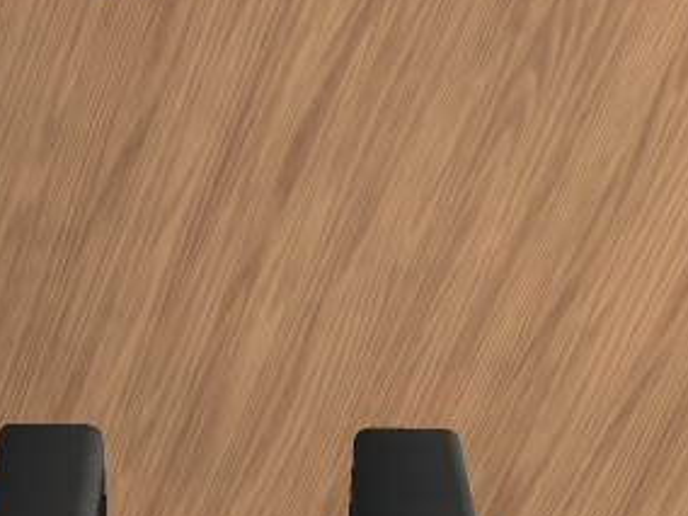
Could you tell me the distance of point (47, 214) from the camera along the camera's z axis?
0.463 metres

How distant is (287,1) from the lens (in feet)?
1.490

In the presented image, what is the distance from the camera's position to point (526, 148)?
494mm

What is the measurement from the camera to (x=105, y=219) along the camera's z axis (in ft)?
1.538

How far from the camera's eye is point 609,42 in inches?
19.11

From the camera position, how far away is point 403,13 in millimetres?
465
